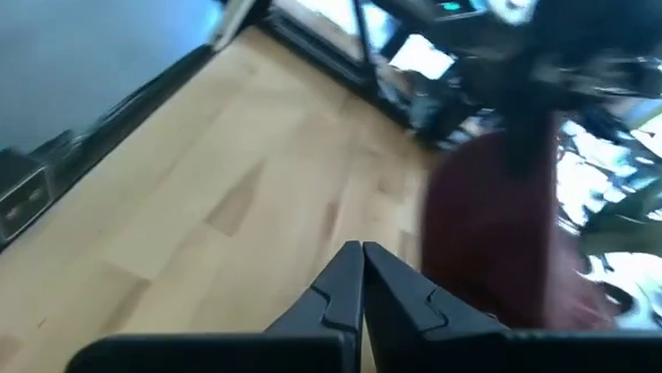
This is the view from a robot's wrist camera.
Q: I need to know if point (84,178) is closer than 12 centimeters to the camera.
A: no
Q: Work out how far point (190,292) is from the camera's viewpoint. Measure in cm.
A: 29.6 centimeters
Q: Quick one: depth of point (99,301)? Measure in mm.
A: 260 millimeters
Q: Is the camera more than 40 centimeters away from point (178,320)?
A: no
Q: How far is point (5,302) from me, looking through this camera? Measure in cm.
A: 23.3 centimeters
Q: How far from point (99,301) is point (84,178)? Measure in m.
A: 0.110 meters
